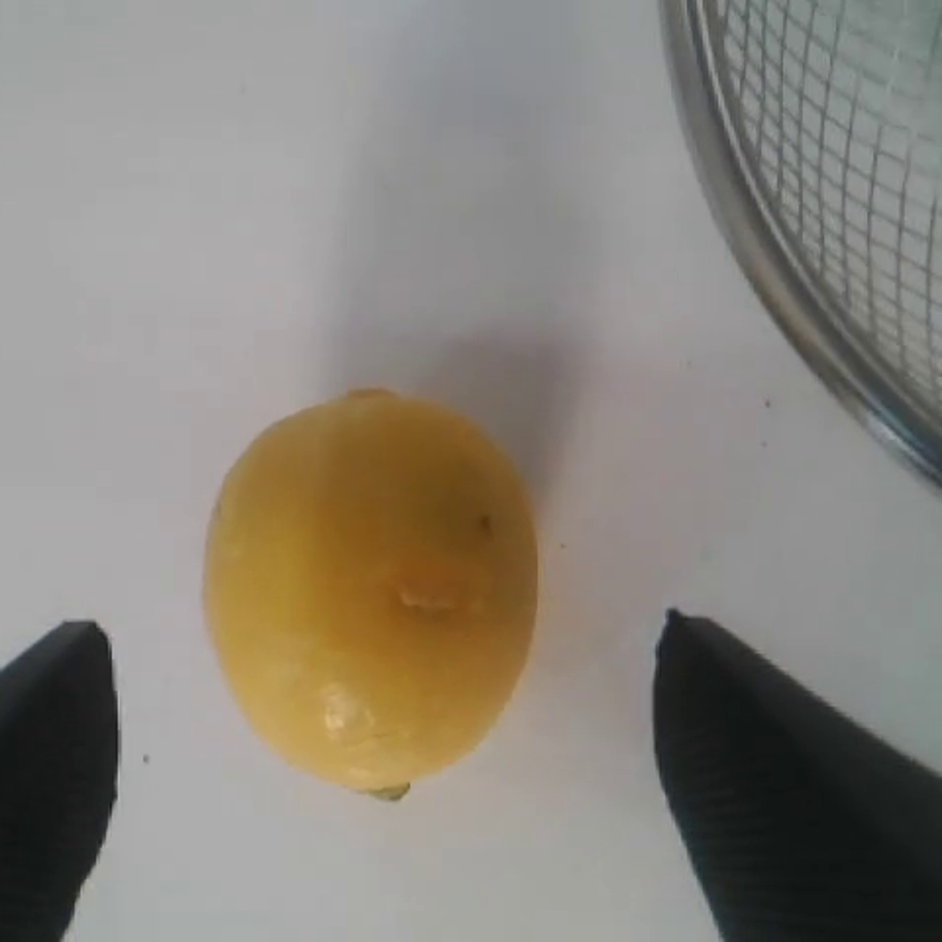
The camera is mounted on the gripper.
* **horizontal and vertical TCP correction for the basket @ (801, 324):** Right by 5.3 centimeters and up by 4.0 centimeters
* **forward reach from fingertips to the lemon:** 3.0 centimeters
* **camera range to the basket:** 12.4 centimeters
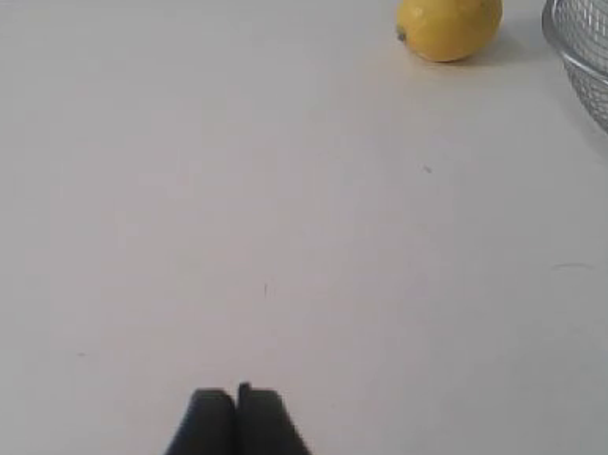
* **horizontal and vertical TCP correction for the lemon:** Right by 13.2 centimeters and up by 3.4 centimeters
* **forward reach from fingertips to the lemon:** 37.9 centimeters
